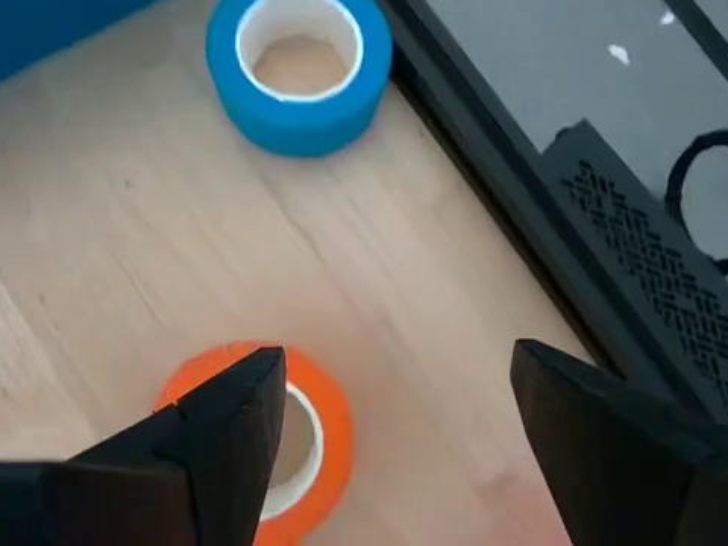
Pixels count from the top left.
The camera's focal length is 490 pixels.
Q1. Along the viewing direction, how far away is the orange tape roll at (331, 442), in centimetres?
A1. 14.5 centimetres

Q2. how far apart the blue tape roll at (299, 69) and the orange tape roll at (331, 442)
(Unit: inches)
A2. 5.4 inches

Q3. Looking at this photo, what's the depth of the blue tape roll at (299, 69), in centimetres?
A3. 18.9 centimetres

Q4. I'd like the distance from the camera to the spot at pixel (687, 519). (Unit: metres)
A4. 0.059 metres

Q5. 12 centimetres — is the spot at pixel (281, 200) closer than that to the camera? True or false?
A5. False

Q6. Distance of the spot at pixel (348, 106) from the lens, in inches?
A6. 6.3 inches

